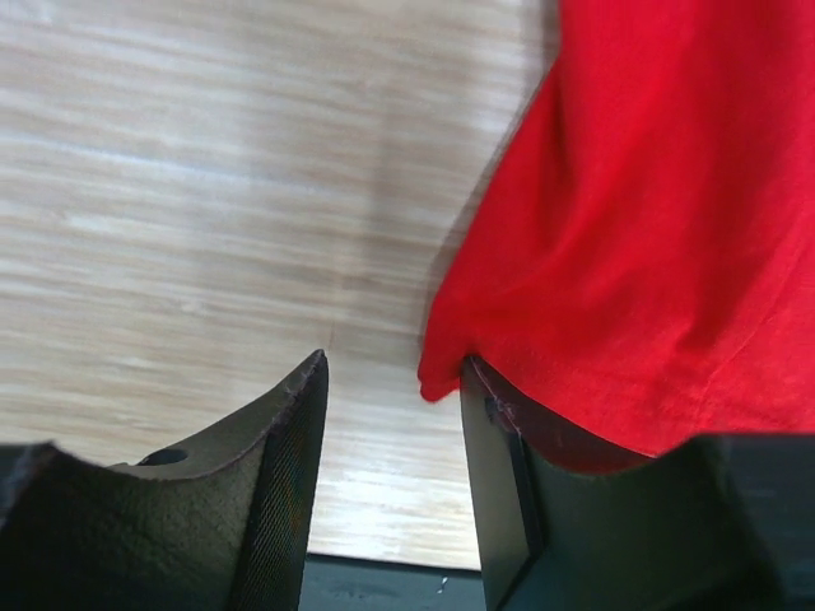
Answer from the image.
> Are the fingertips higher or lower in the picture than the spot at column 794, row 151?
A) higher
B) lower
B
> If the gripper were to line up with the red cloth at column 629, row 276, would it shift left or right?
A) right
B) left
A
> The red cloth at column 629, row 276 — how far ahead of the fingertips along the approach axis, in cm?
1.3 centimetres.
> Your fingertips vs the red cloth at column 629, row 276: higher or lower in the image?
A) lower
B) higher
A
